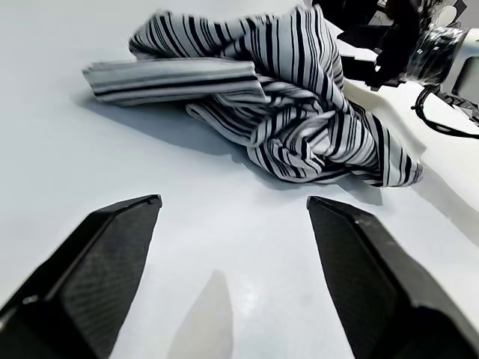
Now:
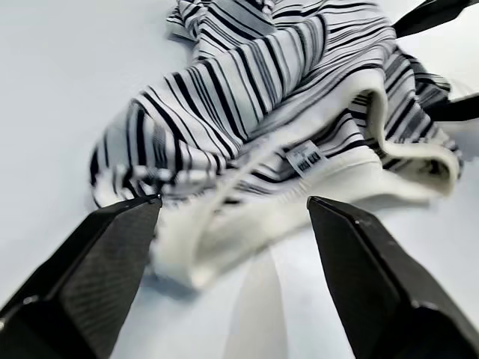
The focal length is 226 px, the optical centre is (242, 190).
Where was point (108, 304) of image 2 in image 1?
on the gripper
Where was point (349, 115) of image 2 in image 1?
moved
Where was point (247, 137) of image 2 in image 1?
moved
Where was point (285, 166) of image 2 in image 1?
moved
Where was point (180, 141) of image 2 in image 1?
moved
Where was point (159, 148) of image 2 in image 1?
moved
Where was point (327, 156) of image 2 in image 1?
moved
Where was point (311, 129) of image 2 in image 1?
moved
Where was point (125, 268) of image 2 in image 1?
on the gripper
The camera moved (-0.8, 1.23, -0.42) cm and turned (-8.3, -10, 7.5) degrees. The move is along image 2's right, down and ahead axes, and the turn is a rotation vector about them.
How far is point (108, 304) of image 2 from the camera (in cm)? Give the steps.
In image 1: it moves with the camera, so can't triangulate
Depth ~ 6.3 cm
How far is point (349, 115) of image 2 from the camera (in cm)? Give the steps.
In image 1: it moved, so can't triangulate
Depth ~ 14.3 cm
